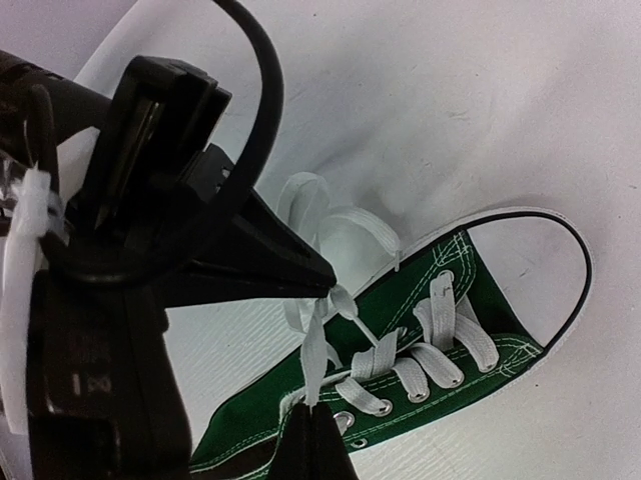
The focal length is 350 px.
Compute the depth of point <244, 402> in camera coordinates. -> 18.4 centimetres
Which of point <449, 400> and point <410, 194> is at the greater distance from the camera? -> point <410, 194>
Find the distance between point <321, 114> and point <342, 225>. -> 8.5 centimetres
